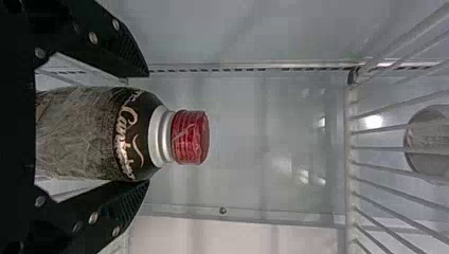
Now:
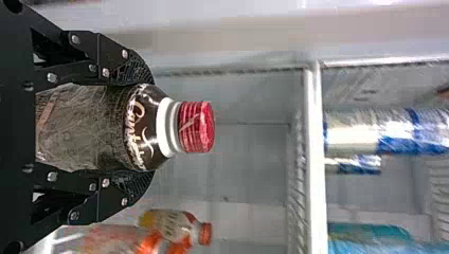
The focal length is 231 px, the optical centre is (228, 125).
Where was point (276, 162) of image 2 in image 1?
[319, 145]
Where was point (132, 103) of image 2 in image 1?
moved
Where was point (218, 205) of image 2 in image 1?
[209, 227]
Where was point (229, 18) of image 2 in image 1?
out of view
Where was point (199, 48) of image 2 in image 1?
out of view
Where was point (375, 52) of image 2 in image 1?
out of view
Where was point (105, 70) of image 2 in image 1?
moved
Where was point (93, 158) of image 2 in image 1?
moved
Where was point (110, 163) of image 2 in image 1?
moved
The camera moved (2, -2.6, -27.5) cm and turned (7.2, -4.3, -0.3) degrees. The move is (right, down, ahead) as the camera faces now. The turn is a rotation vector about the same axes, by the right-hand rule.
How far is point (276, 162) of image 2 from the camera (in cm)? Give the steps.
Same point in image 1: (319, 145)
Lens distortion: small
Corrected for the turn = (319, 145) rotated by (-7.2, 4.3, 0.3) degrees = (342, 176)
Shift in x = 342 - 276 = 66 px
Pixels from centre = 342 - 228 = 114 px
Depth = (focal length × move right - pixels from centre × move ahead) / shift = (231 × 2 - 114 × (-27.5)) / 66 = (462 - (-3135)) / 66 = 3597 / 66 = 54.5 cm
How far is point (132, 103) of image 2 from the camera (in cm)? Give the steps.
Same point in image 1: it moved, so can't triangulate
Depth by eye ≈ 14.1 cm
